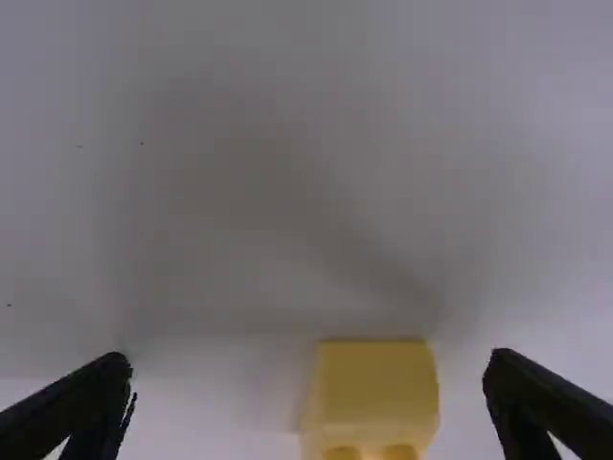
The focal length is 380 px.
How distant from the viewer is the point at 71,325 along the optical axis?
0.292ft

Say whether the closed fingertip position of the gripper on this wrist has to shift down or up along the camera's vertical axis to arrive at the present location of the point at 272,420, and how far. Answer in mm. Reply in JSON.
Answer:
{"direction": "down", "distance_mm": 26}

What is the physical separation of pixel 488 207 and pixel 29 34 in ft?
0.29

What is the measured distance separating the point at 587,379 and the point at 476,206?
0.10 m

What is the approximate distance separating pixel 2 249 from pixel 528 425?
0.385 feet

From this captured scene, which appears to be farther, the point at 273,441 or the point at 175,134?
the point at 273,441

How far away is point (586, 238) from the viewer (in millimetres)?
92

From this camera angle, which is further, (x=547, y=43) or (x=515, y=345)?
(x=515, y=345)

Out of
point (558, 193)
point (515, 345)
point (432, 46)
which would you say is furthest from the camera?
point (515, 345)

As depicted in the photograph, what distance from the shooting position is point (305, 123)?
68mm

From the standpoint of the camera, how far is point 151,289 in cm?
8.6

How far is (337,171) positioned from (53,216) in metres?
0.06

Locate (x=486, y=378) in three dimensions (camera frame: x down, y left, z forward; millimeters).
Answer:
(37, -46, 96)

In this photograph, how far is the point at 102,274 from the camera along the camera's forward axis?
0.08 meters

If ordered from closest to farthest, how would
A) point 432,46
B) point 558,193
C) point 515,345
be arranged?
1. point 432,46
2. point 558,193
3. point 515,345

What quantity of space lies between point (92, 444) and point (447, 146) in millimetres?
98

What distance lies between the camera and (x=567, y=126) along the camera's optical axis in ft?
0.24

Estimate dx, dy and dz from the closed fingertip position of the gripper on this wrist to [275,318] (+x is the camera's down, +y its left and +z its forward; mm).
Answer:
(-14, 9, 0)

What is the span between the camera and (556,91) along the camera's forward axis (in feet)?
0.23

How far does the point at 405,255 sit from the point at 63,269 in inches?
2.99

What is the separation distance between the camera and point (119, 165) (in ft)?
0.23

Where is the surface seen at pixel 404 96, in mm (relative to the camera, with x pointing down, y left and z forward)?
(-25, -17, 67)

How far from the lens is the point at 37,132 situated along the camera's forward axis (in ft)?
0.21

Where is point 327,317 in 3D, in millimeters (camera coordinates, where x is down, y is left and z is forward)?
(21, -5, 97)

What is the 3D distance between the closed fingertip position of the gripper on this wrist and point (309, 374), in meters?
0.02

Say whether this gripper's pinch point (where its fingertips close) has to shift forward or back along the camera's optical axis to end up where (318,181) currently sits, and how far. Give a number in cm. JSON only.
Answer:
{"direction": "back", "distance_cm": 2.0}

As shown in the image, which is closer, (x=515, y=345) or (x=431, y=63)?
(x=431, y=63)
